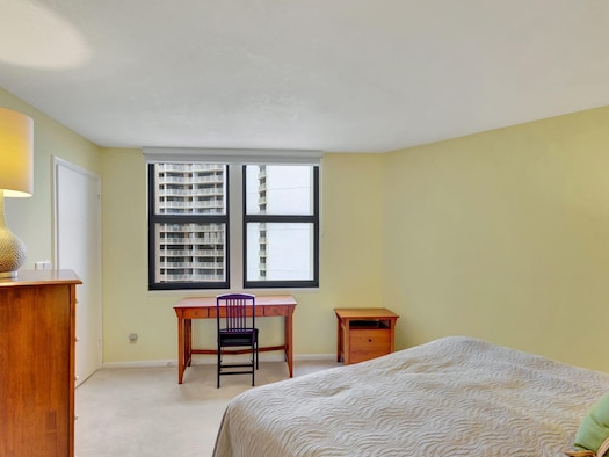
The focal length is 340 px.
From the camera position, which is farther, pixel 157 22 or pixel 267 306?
pixel 267 306

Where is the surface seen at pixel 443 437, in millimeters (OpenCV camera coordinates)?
(479, 723, 1159)

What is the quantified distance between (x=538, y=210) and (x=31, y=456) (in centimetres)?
347

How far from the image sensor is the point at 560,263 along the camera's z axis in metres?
2.56

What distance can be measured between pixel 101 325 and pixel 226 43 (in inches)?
128

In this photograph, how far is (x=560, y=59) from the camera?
5.73 feet

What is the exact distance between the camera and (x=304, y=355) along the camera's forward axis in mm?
3870

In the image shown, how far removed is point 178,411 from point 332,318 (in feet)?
6.14

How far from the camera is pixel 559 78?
195 centimetres

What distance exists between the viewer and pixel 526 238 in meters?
2.76

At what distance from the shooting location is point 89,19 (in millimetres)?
1440

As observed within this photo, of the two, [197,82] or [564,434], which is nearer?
[564,434]

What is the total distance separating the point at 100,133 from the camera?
310 centimetres

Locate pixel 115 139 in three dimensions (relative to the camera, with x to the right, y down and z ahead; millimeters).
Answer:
(-1836, -858, 3299)

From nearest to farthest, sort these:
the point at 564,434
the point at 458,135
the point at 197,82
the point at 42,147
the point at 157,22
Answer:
the point at 564,434
the point at 157,22
the point at 197,82
the point at 42,147
the point at 458,135

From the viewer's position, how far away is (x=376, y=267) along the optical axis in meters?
4.02

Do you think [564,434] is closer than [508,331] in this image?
Yes

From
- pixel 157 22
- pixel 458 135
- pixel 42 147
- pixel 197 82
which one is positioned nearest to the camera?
pixel 157 22

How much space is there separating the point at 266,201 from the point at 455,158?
205 centimetres

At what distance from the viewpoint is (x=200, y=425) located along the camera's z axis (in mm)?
2514

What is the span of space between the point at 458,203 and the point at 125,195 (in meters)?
3.43

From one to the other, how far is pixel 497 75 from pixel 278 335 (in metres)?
3.12

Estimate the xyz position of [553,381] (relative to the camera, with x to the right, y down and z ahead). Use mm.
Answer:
(1192, 731, 1618)
